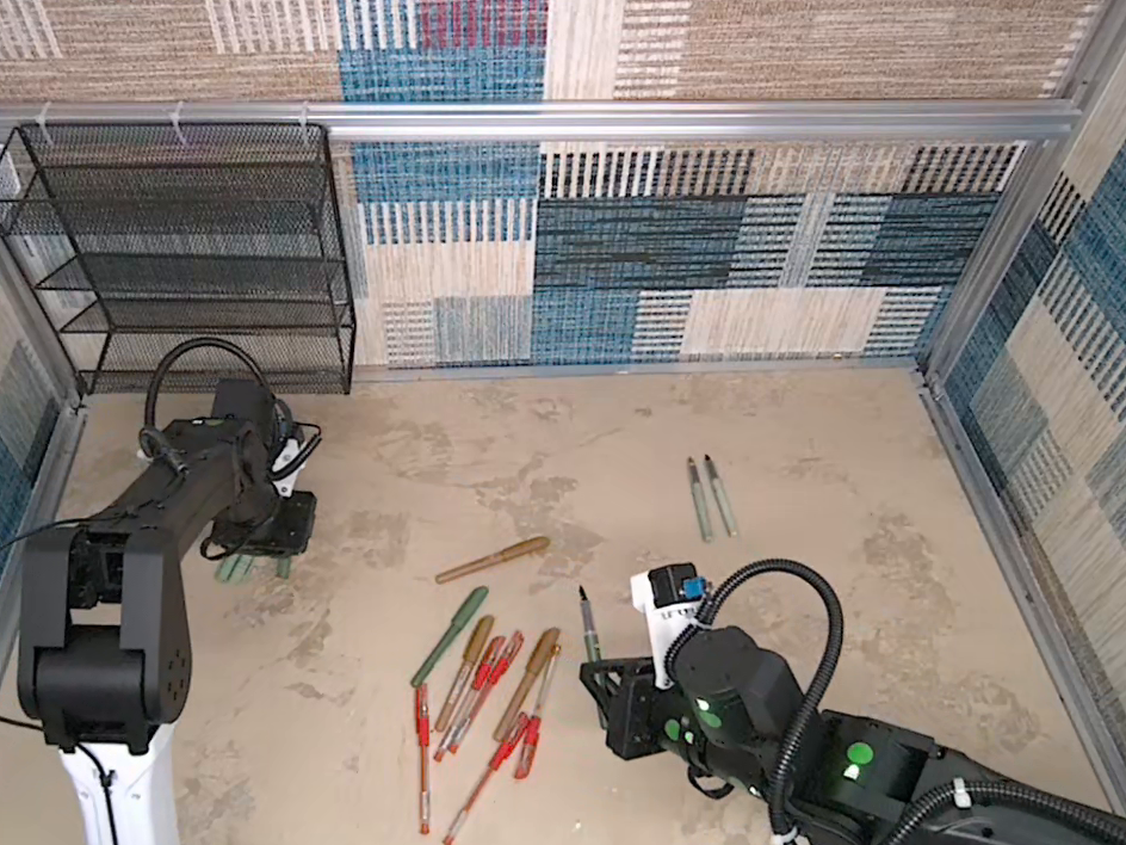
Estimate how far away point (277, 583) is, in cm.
102.3
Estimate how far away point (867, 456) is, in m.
1.13
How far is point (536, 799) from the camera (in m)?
0.87
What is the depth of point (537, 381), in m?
1.24
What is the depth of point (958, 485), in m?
1.10
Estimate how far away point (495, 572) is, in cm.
102.9
